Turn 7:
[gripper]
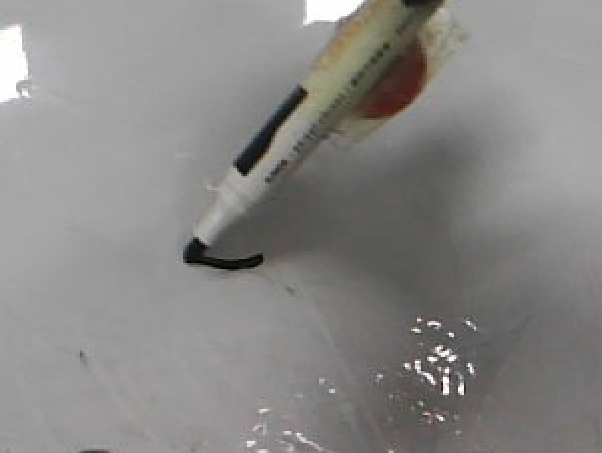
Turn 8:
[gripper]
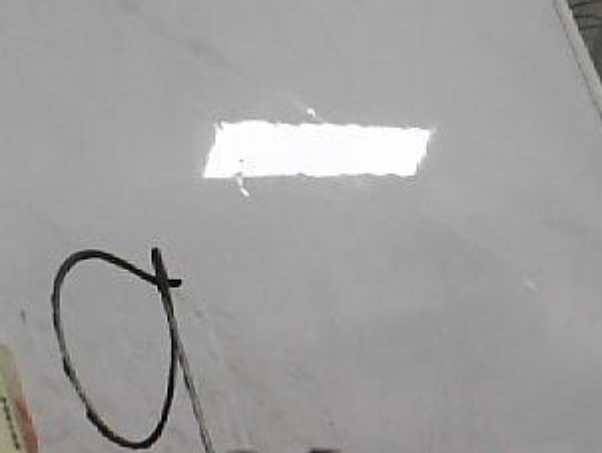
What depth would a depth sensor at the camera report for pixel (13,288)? 28.3 centimetres
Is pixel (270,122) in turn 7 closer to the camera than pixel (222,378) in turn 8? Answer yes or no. yes
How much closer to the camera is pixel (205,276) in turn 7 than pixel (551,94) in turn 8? 35.9 centimetres
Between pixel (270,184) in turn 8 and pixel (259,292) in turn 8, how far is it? 5.0 centimetres
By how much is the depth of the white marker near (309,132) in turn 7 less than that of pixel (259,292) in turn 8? 8.7 centimetres
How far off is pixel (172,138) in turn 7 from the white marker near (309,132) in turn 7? 3.9 centimetres
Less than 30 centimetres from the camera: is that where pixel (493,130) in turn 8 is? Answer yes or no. no
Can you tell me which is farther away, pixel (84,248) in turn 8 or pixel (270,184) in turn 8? pixel (270,184) in turn 8
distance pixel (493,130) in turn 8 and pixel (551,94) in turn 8 9.6 centimetres
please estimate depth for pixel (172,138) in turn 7 27.5 centimetres
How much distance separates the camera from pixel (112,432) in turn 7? 23.2 centimetres
